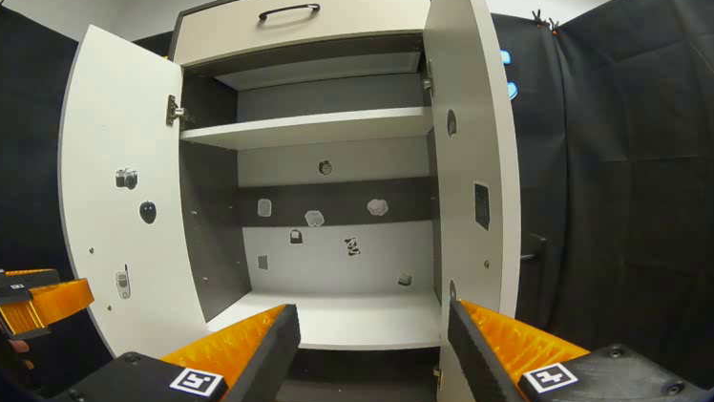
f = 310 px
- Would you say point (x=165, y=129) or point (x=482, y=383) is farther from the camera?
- Point (x=165, y=129)
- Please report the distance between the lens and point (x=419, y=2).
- About 38.8 cm
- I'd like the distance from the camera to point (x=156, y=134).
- About 40.7 cm
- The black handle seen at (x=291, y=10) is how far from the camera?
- About 41.5 cm
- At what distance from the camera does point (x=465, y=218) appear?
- About 30.1 cm
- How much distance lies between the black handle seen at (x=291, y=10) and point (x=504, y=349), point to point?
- About 56.1 cm
